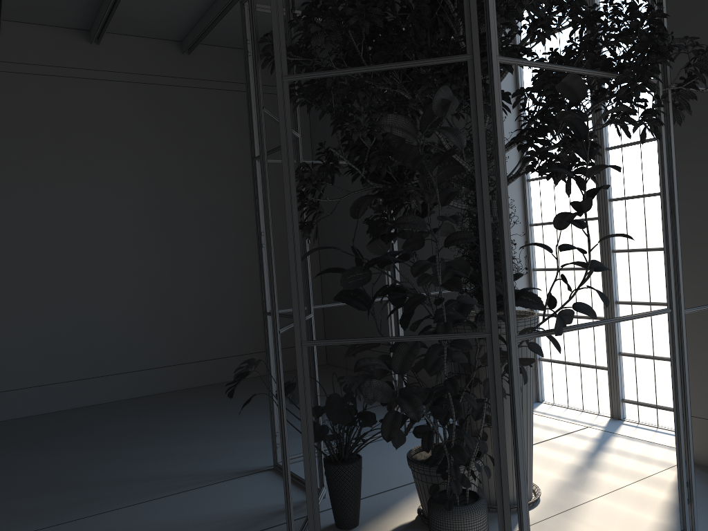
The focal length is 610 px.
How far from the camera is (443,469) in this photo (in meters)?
2.97

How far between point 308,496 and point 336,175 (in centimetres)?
592

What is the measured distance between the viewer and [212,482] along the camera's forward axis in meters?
4.27

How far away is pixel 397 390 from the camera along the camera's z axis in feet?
8.28

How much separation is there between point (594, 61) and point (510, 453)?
2423 mm

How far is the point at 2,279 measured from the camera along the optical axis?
6606mm

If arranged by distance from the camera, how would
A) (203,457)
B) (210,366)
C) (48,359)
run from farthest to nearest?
(210,366) → (48,359) → (203,457)

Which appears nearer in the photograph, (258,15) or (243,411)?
(243,411)

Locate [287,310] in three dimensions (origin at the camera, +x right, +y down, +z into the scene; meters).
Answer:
(-0.49, 0.34, 4.58)

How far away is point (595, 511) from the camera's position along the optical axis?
11.1 feet

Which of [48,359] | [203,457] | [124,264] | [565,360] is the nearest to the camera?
[203,457]

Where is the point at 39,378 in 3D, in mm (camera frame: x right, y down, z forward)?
(-3471, 1248, 6772)

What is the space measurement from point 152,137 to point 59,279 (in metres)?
2.00

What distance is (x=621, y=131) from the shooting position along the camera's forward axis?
490cm

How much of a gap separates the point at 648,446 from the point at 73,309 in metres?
5.94

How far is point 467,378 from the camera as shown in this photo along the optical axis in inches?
136

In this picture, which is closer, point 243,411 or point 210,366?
point 243,411

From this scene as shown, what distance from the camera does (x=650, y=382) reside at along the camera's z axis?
4.84 meters

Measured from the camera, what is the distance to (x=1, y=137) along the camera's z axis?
663cm

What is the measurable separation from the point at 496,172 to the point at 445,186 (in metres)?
0.61

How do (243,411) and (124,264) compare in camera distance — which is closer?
(243,411)

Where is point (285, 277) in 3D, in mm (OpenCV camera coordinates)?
(-936, 165, 8344)

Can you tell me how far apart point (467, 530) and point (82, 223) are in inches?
227
